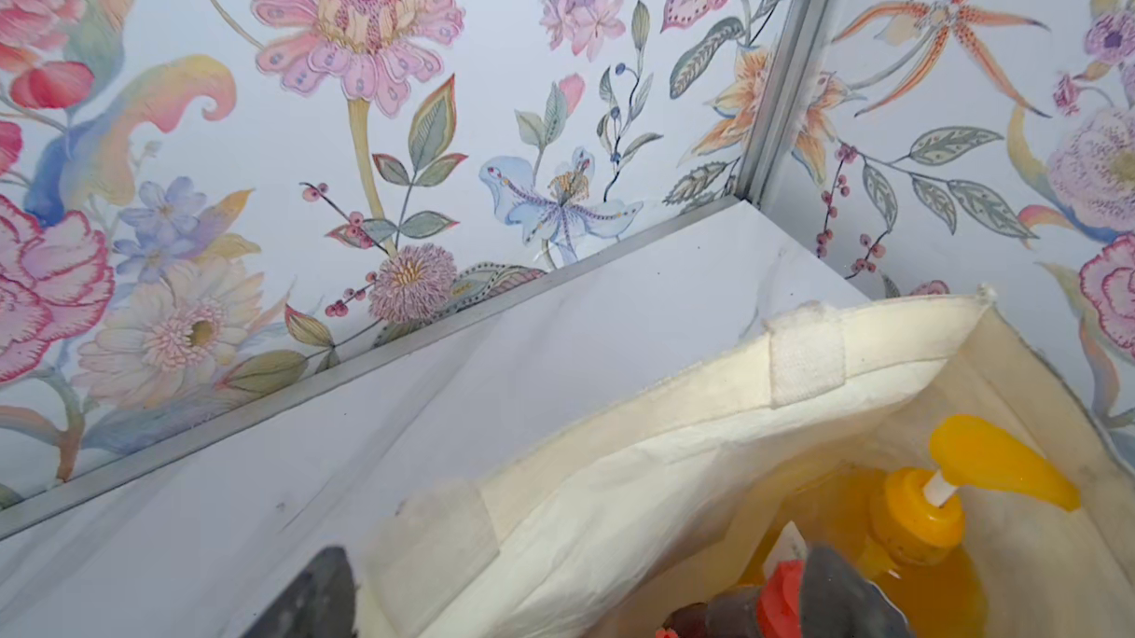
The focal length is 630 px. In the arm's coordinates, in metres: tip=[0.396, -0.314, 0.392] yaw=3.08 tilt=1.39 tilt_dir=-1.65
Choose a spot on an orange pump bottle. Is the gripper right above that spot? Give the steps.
Orange pump bottle: at (925, 556)
Going straight down, the gripper lands: below the picture
Gap right in the picture ≈ 0.171 m
Gap up in the picture ≈ 0.092 m
Picture right, in the arm's axes = (cos(yaw), sin(yaw)) = (cos(3.08), sin(3.08)) = (-0.998, 0.062)
Picture up, in the arm's axes = (-sin(yaw), cos(yaw)) = (-0.062, -0.998)
Move = gap right × picture right + gap up × picture up = 0.171 × (-0.998, 0.062) + 0.092 × (-0.062, -0.998) = (-0.176, -0.081) m
Target = tip + move = (0.396, -0.314) + (-0.176, -0.081) = (0.220, -0.395) m
Distance to move = √((-0.176)² + (-0.081)²) = 0.194 m
Lined up (within 0.02 m)? 0.194 ≥ 0.02, so no
